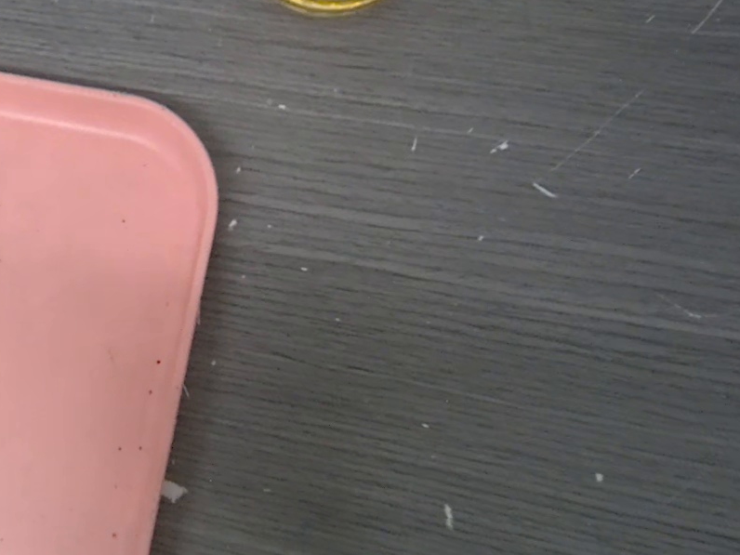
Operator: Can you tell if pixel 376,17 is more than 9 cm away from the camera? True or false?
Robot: true
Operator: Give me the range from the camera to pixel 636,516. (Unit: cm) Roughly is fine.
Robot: 20 cm, roughly.
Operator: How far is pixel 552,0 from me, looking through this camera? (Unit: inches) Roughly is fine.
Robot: It's roughly 9 in from the lens.
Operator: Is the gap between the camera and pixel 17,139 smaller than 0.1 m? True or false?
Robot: false
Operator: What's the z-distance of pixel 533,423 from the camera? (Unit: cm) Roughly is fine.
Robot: The depth is 20 cm.
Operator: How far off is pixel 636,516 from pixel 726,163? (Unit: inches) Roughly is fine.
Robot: Somewhere around 4 in.
